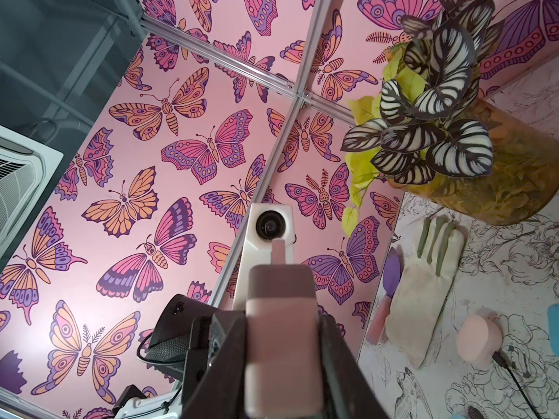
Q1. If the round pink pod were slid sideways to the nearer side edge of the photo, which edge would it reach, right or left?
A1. right

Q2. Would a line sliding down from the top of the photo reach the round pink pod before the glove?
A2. no

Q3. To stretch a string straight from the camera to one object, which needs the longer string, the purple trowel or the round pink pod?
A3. the purple trowel

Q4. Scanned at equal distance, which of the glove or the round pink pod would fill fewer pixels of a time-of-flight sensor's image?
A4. the round pink pod

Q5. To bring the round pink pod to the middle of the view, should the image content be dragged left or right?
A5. left

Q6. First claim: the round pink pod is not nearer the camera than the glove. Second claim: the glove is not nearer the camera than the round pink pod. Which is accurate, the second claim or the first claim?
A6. the second claim

